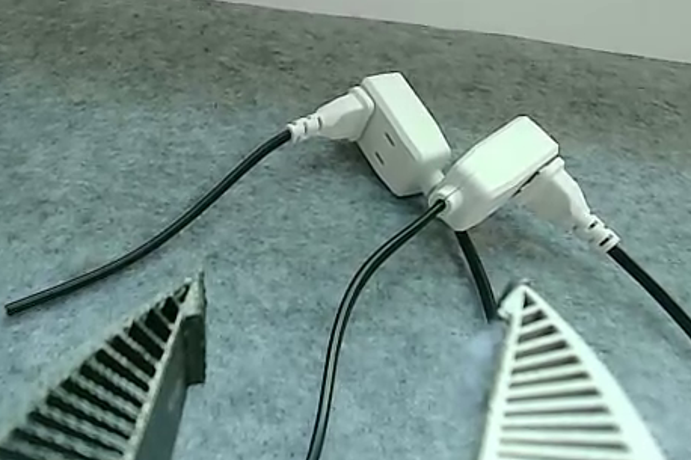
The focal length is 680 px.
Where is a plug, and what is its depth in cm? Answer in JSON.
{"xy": [495, 169], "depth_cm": 24.5}
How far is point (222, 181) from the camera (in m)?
0.263
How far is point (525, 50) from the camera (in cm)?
39.6
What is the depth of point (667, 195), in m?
0.312
